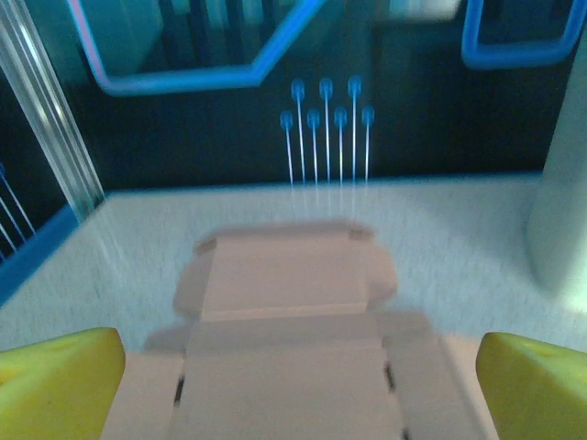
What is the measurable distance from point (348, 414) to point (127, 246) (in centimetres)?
31.6

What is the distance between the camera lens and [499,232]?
38.4 cm

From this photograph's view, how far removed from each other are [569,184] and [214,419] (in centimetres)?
30.7

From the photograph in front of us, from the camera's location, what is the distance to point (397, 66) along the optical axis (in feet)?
1.47

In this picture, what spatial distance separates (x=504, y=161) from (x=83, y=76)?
0.60 m

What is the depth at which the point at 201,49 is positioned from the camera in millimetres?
450

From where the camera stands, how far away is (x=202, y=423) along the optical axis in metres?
0.22

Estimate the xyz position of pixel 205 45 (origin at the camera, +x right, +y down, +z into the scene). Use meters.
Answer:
(-0.111, -0.220, 0.448)

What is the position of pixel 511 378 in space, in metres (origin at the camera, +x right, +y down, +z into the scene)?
(0.049, 0.035, 0.079)

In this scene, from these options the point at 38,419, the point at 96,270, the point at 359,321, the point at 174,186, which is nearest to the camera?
the point at 38,419

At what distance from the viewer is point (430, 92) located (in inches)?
18.24

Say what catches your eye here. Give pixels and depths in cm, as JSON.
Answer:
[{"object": "brown box", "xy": [289, 312], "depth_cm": 30.1}]

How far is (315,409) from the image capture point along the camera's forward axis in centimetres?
22.9

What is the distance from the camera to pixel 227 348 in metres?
0.27

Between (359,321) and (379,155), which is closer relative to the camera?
(359,321)

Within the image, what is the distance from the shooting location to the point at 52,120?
481 mm

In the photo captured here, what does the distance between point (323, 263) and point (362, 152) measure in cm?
22.1

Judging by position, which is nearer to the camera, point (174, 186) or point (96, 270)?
point (96, 270)
